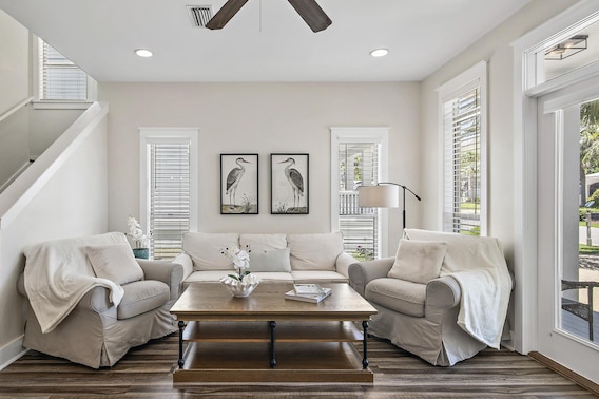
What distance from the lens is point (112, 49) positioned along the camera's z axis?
3813 mm

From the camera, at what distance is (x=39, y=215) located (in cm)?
345

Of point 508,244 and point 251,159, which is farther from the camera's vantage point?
point 251,159

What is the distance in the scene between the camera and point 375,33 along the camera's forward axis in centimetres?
343

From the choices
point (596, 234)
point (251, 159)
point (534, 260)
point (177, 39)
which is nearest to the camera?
point (596, 234)

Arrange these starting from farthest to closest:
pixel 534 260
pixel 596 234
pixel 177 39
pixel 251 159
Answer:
pixel 251 159 → pixel 177 39 → pixel 534 260 → pixel 596 234

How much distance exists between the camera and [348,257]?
171 inches

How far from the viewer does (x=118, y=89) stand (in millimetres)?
4870

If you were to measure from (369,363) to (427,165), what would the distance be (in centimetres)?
264

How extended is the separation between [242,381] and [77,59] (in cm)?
359

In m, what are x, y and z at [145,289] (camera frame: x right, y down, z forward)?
(-1.29, 0.76, 3.31)

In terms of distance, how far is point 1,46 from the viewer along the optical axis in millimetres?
4717

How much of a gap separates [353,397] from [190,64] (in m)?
3.59

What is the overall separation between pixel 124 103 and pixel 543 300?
4.89 metres

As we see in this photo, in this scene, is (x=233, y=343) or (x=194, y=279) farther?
(x=194, y=279)

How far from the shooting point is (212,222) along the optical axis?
4.90 metres

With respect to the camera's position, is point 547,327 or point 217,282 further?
point 217,282

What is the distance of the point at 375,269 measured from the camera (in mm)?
3698

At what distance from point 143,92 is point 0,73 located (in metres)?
1.61

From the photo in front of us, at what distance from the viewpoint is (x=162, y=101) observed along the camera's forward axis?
489 cm

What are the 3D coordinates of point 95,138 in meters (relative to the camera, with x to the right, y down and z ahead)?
(-2.35, -0.70, 4.54)

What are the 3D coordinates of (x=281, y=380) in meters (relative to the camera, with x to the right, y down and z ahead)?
(-0.12, 1.23, 2.66)

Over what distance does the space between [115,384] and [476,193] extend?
11.3 ft
